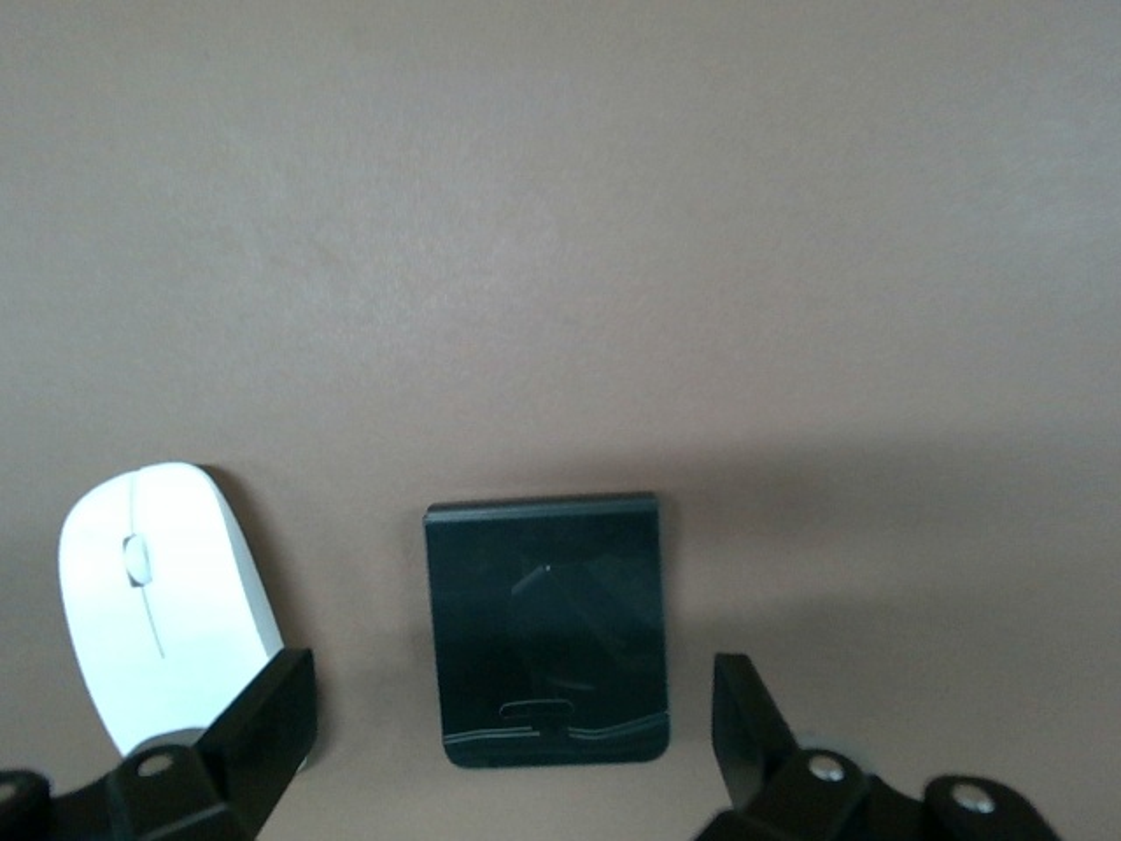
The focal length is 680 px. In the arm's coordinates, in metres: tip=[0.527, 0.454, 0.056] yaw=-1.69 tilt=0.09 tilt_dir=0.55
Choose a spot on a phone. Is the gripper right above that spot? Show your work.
Phone: pixel (547, 631)
Where the gripper would land: (536, 611)
Error right in the picture ≈ 0.003 m
Error up in the picture ≈ -0.007 m
Picture right, in the arm's axes = (cos(yaw), sin(yaw)) = (cos(-1.69), sin(-1.69)) = (-0.119, -0.993)
Picture up, in the arm's axes = (-sin(yaw), cos(yaw)) = (0.993, -0.119)
Move = error right * picture right + error up * picture up = 0.003 * (-0.119, -0.993) + (-0.007) * (0.993, -0.119) = (-0.007, -0.002) m
New position = tip + move = (0.527, 0.454) + (-0.007, -0.002) = (0.520, 0.452) m
Distance to move = sqrt((-0.007)^2 + (-0.002)^2) = 0.007 m
Lined up (within 0.02 m)? 0.007 < 0.02, so yes
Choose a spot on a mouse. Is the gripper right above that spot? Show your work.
Mouse: pixel (167, 605)
Where the gripper would land: (536, 611)
Error right in the picture ≈ -0.109 m
Error up in the picture ≈ 0.005 m
Picture right, in the arm's axes = (cos(yaw), sin(yaw)) = (cos(-1.69), sin(-1.69)) = (-0.119, -0.993)
Picture up, in the arm's axes = (-sin(yaw), cos(yaw)) = (0.993, -0.119)
Move = error right * picture right + error up * picture up = -0.109 * (-0.119, -0.993) + 0.005 * (0.993, -0.119) = (0.018, 0.108) m
New position = tip + move = (0.527, 0.454) + (0.018, 0.108) = (0.545, 0.562) m
Distance to move = sqrt(0.018^2 + 0.108^2) = 0.109 m
Lined up (within 0.02 m)? 0.109 >= 0.02, so no
